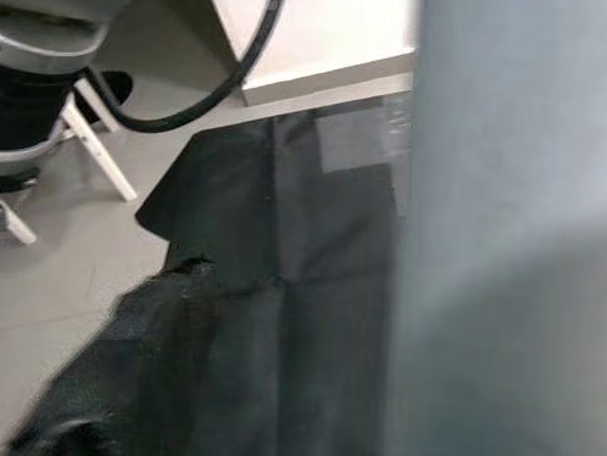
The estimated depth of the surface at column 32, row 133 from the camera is 208 mm.
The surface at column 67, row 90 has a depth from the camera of 206 mm.
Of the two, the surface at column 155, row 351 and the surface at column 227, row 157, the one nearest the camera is the surface at column 155, row 351.
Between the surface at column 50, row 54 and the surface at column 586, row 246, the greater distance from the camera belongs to the surface at column 50, row 54.
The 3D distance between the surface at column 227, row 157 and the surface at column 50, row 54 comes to 164 mm.
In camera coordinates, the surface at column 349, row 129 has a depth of 327 mm.
